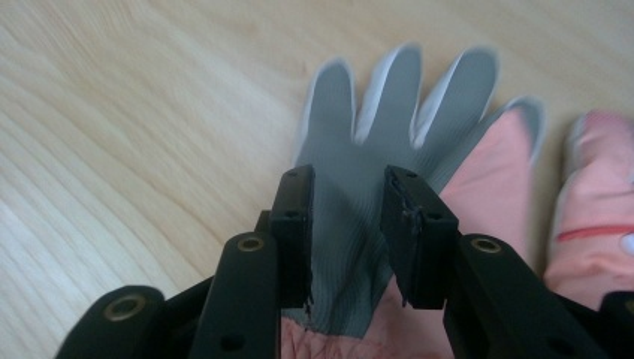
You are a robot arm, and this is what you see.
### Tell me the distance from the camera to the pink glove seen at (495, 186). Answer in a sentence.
The camera sees the pink glove seen at (495, 186) at a depth of 5.6 inches.

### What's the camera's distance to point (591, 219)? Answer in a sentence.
The camera sees point (591, 219) at a depth of 5.4 inches.

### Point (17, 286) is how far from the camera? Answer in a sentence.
Seen from the camera, point (17, 286) lies at a depth of 5.2 inches.

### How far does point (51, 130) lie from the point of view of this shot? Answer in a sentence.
From the lens, point (51, 130) is about 6.1 inches away.

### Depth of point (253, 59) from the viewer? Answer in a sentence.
Measured from the camera, point (253, 59) is 7.2 inches away.

